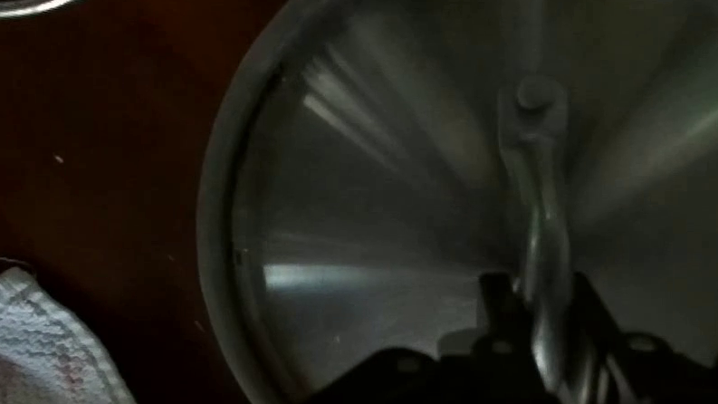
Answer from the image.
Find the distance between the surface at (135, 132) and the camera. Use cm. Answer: approx. 25.2cm
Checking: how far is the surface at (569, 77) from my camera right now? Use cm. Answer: approx. 17.9cm
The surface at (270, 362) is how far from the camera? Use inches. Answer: approx. 7.8in
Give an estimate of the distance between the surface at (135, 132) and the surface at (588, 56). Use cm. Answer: approx. 16.1cm
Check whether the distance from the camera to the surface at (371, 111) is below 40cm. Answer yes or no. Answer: yes
